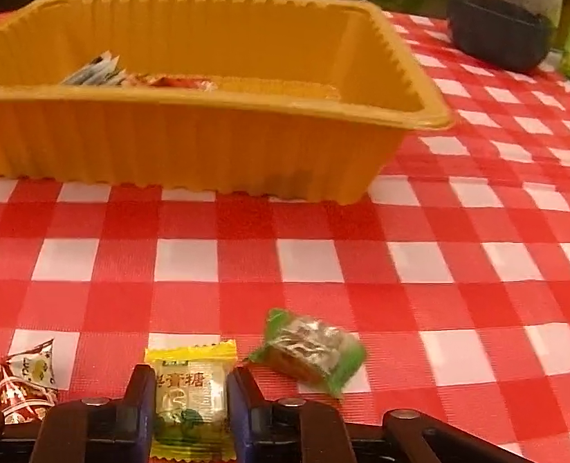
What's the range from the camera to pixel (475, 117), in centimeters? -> 38.4
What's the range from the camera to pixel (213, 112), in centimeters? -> 21.9
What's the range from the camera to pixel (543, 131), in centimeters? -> 38.4
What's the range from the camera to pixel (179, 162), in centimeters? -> 24.9
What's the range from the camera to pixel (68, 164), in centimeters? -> 25.0
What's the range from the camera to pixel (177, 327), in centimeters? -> 19.8
